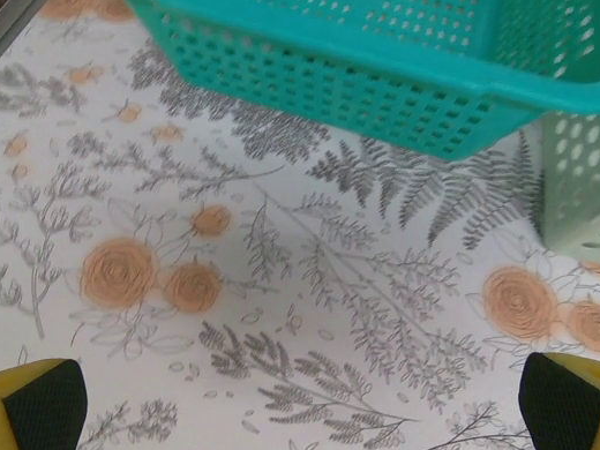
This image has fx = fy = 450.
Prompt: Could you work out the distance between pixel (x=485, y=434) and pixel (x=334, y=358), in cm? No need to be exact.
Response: 8 centimeters

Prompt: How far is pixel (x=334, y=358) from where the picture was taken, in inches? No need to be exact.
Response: 9 inches

